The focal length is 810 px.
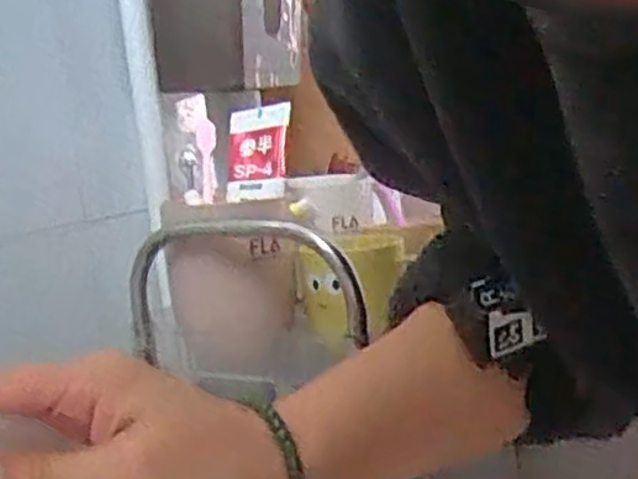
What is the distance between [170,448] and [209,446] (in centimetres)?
1.6

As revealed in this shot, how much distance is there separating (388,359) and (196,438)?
9.9cm

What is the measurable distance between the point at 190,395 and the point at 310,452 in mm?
55

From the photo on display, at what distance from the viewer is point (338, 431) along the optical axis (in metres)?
0.33

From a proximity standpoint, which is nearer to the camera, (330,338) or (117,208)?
(330,338)

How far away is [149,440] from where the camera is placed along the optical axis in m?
0.28

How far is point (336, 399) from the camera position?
13.28 inches

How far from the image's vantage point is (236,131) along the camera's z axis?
606 millimetres

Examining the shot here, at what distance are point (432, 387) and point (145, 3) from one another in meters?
0.41

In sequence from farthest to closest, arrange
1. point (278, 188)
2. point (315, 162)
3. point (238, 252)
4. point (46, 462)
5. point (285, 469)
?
point (315, 162)
point (278, 188)
point (238, 252)
point (285, 469)
point (46, 462)

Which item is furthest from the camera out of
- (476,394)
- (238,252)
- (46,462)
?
(238,252)

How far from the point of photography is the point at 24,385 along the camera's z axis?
28.4cm

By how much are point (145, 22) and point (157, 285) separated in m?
0.21

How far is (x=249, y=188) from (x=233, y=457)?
0.977 ft

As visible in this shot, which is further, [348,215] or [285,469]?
[348,215]

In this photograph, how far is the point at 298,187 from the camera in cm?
60.7

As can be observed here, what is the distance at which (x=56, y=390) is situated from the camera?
28.8cm

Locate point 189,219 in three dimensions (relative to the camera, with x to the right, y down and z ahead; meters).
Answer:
(-0.081, -0.013, 0.505)

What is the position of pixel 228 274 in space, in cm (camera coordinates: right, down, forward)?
(-5.6, 2.2, 50.5)

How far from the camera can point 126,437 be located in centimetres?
28.5

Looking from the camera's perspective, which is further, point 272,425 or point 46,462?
point 272,425

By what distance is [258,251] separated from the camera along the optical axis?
1.702ft

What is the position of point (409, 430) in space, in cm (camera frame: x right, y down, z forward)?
(3.8, 8.0, 34.2)
